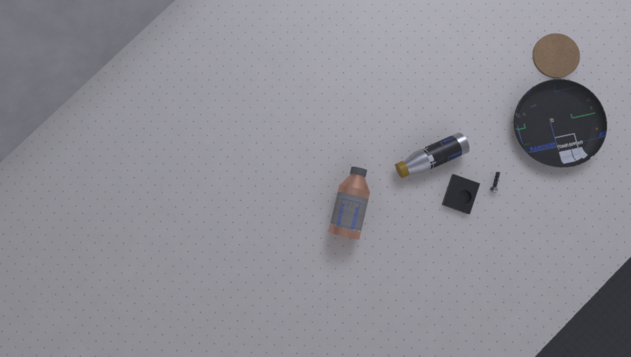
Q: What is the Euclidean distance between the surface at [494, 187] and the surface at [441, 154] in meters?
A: Roughly 0.13 m.
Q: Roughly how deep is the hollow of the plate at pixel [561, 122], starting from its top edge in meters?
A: Roughly 0.02 m.
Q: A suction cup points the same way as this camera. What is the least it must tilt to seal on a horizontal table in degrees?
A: Roughly 5°.
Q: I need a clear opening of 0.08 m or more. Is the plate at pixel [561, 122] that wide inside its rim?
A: Yes.
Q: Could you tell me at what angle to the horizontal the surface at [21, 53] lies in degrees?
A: Roughly 90°.
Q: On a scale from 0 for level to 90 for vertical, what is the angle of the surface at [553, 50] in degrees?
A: Roughly 0°.
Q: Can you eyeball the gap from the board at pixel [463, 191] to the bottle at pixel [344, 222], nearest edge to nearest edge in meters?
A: Roughly 0.14 m.
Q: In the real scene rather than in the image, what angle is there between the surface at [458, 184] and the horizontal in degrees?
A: Roughly 0°.
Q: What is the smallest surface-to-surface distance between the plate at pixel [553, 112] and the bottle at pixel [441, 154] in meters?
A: Roughly 0.10 m.
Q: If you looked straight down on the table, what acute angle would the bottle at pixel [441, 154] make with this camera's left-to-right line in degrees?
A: Roughly 24°.
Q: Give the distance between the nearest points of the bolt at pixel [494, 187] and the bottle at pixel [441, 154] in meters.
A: Roughly 0.07 m.
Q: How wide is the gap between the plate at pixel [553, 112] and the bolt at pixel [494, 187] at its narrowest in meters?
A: Roughly 0.06 m.
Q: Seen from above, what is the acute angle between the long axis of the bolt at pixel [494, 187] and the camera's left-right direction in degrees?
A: Roughly 74°.
